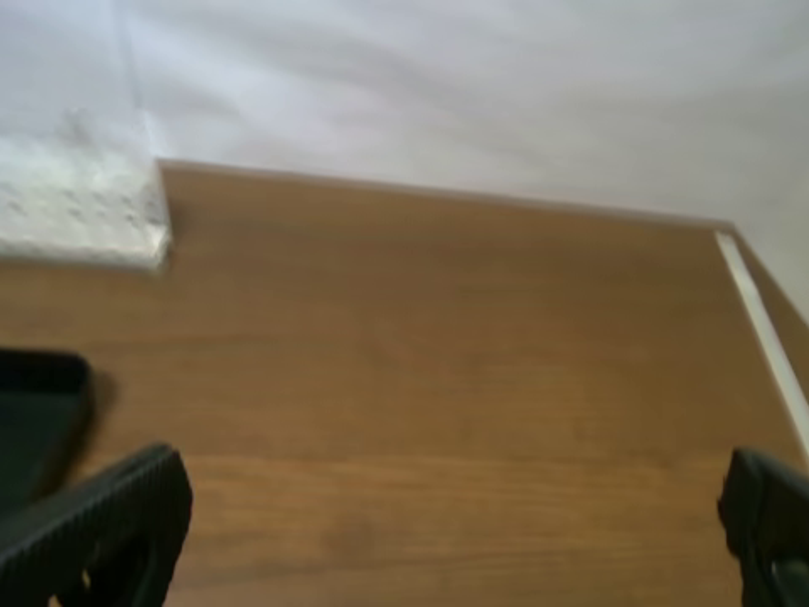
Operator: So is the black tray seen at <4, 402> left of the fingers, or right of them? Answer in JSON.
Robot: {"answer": "left"}
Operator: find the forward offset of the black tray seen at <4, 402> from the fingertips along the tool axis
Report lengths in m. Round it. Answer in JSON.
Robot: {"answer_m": 0.23}
